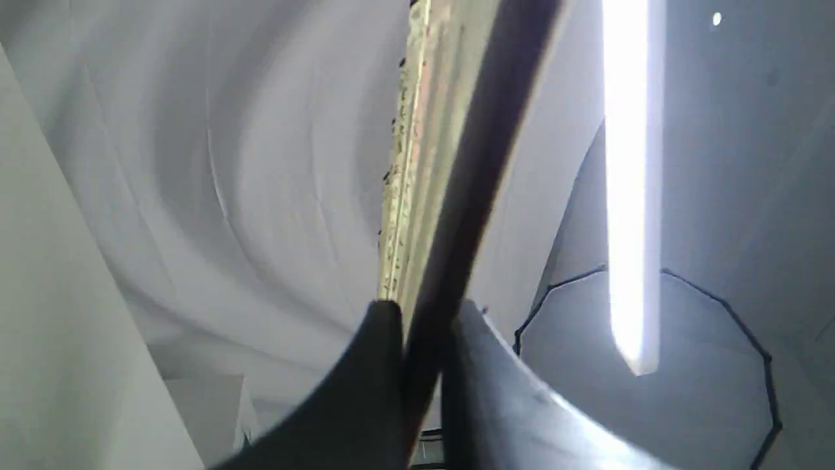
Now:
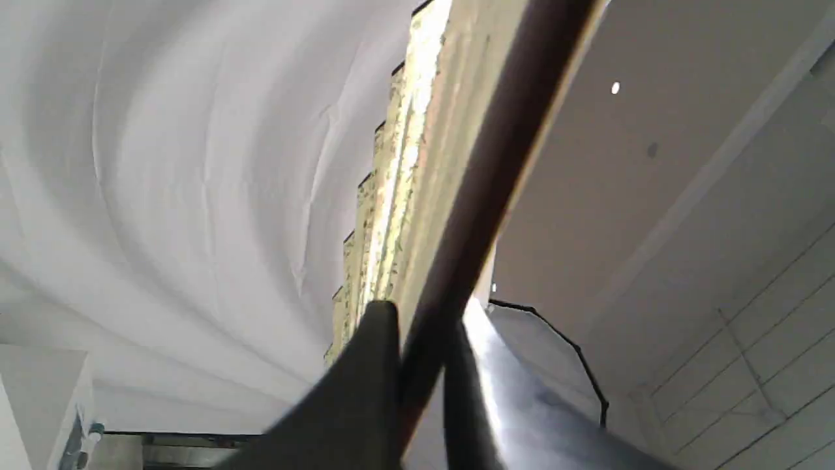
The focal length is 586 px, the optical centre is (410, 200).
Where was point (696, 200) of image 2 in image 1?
[832, 121]
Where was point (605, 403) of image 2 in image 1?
[767, 356]
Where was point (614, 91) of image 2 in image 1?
[716, 23]
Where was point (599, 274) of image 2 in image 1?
[733, 221]
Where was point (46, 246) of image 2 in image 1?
[192, 284]
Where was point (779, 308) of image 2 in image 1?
out of view
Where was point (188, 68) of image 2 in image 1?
[284, 96]
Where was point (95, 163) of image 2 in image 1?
[220, 201]
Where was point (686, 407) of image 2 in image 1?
out of view
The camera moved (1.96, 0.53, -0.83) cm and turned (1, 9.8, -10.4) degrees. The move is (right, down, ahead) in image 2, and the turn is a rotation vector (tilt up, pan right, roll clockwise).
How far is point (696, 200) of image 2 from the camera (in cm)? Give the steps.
Same point in image 1: (832, 121)
Lens distortion: small
Corrected for the turn = (832, 121) rotated by (-1, -9.8, 10.4) degrees = (701, 200)
Shift in x = 701 - 696 = 5 px, too small to triangulate
Estimated depth ~ 342.0 cm
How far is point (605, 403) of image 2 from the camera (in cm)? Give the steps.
Same point in image 1: (767, 356)
Lens distortion: small
Corrected for the turn = (767, 356) rotated by (-1, -9.8, 10.4) degrees = (612, 403)
Shift in x = 612 - 605 = 7 px, too small to triangulate
Estimated depth ~ 235.8 cm
